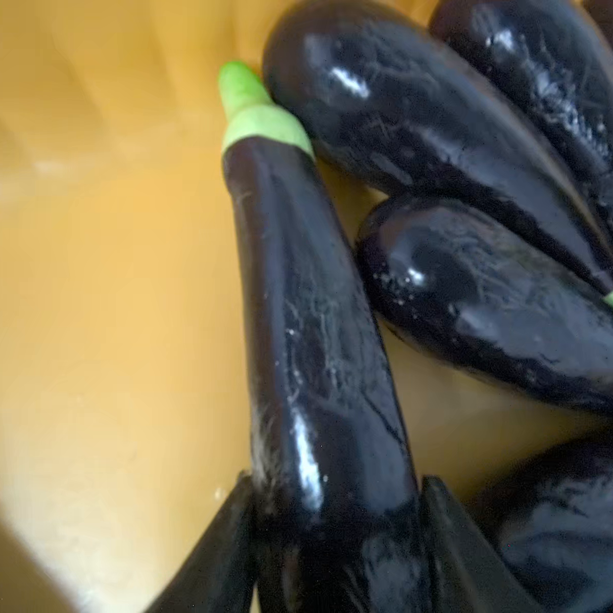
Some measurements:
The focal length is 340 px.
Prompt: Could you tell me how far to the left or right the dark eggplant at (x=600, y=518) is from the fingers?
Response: 2.8 inches to the right.

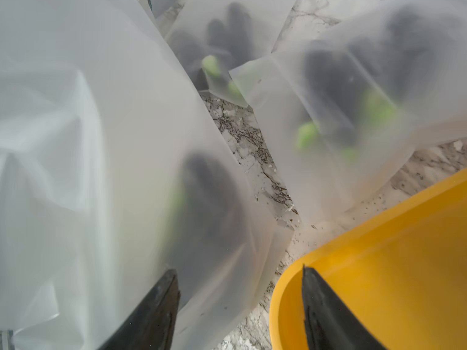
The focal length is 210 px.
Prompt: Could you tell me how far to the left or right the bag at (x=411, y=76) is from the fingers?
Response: 7.7 inches to the right.

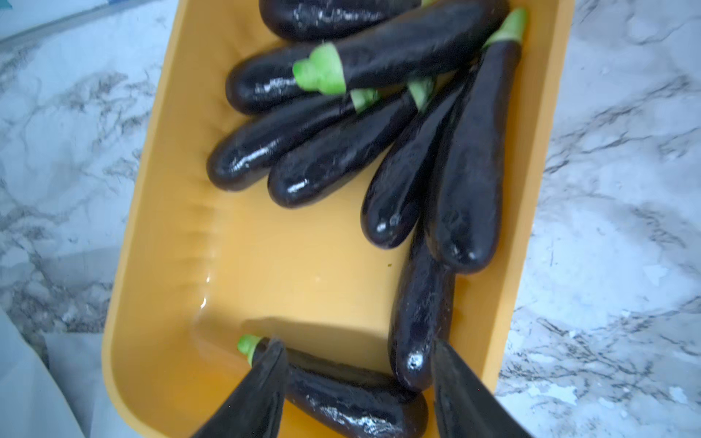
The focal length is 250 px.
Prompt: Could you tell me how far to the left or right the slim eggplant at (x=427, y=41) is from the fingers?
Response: 1.9 inches to the right.

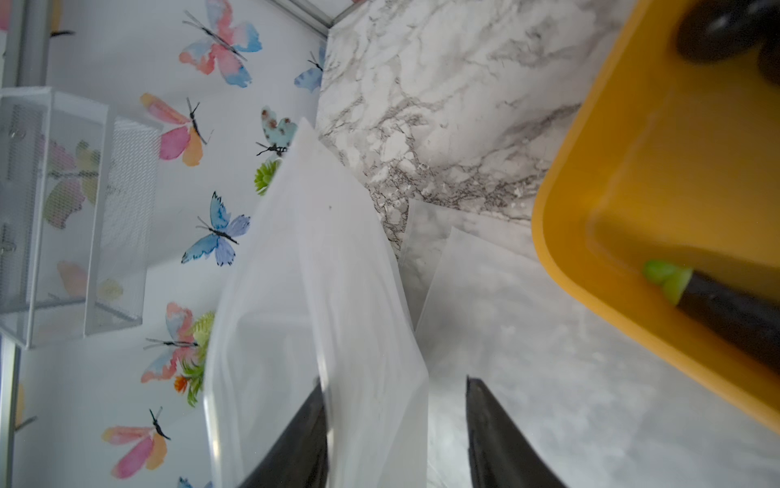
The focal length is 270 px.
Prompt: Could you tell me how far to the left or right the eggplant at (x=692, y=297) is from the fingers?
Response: 7.3 inches to the right.

